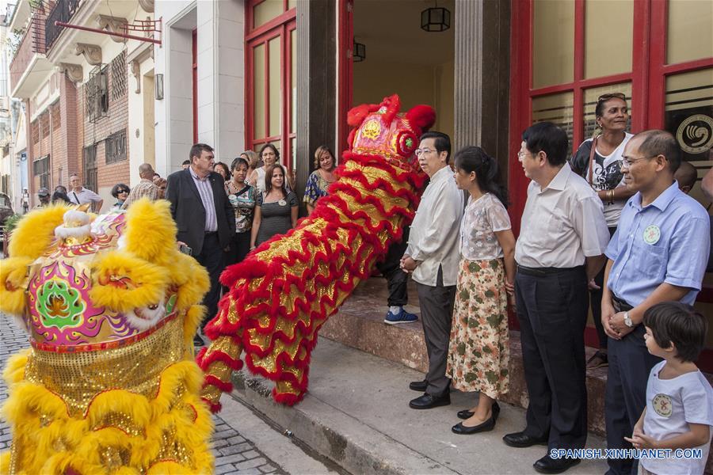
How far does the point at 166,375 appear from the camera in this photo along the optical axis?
2.02 metres

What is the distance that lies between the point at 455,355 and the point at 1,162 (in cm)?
4274

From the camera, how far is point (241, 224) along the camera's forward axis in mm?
5824

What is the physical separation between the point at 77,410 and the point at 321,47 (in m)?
5.24

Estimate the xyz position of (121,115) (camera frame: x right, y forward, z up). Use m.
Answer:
(-5.24, 12.69, 2.71)

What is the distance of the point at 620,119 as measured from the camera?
3.10 metres

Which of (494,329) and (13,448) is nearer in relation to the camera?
(13,448)

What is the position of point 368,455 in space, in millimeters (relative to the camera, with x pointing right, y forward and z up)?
(66, 3064, -1176)

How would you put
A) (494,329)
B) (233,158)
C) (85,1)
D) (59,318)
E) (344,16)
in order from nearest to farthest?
1. (59,318)
2. (494,329)
3. (344,16)
4. (233,158)
5. (85,1)

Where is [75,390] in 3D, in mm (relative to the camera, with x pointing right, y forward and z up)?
(-947, 1917, -517)

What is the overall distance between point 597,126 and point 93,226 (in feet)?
10.5

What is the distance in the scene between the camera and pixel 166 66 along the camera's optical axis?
951 cm

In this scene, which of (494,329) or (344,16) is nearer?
(494,329)

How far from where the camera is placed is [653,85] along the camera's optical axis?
138 inches

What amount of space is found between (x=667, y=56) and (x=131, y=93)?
35.6ft

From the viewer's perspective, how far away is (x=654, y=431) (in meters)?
2.15

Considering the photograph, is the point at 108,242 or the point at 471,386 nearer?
the point at 108,242

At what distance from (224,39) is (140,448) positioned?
702cm

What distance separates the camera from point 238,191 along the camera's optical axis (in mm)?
5863

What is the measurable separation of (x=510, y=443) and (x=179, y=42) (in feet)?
28.5

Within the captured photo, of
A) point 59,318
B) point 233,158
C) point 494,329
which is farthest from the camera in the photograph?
point 233,158

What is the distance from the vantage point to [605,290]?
8.50 ft

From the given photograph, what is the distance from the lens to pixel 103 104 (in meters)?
14.0
